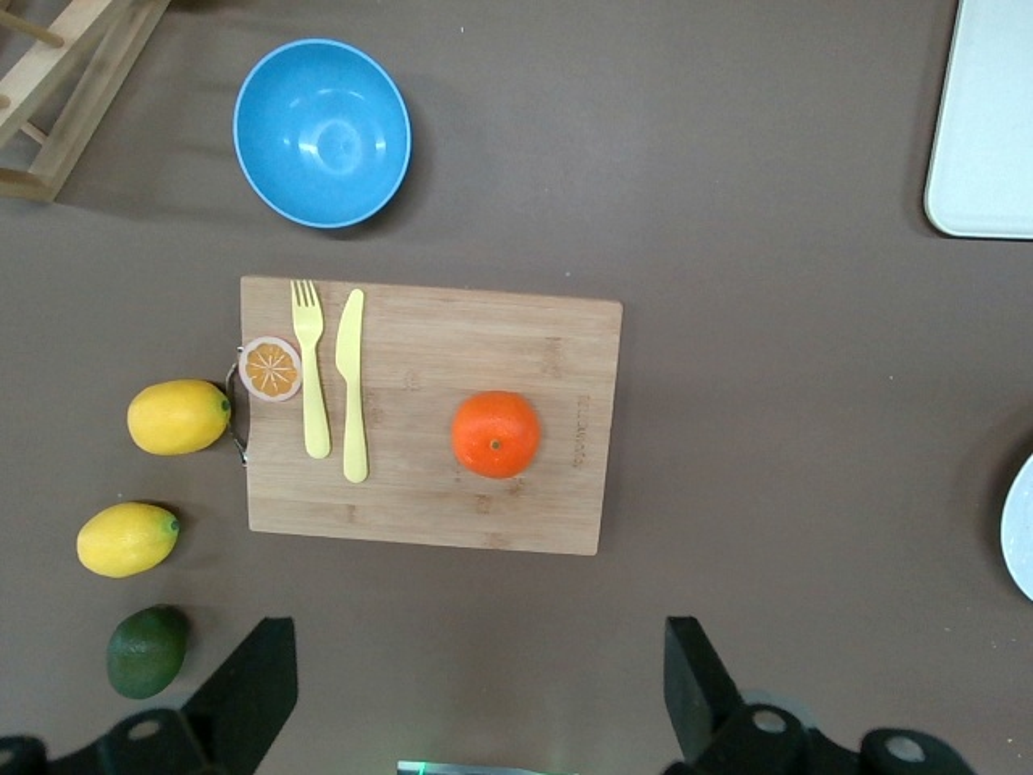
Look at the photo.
Out of the blue bowl @ (320, 117) and the orange @ (496, 431), which is the smaller object in actual size?
a: the blue bowl
b: the orange
-> b
in this photo, which way does the orange @ (496, 431) have to slide to end up at the blue bowl @ (320, 117): right or left?
a: left
b: right
-> a
Versus the green lime, is the orange @ (496, 431) further right or further left in the image?
a: right
b: left
-> a
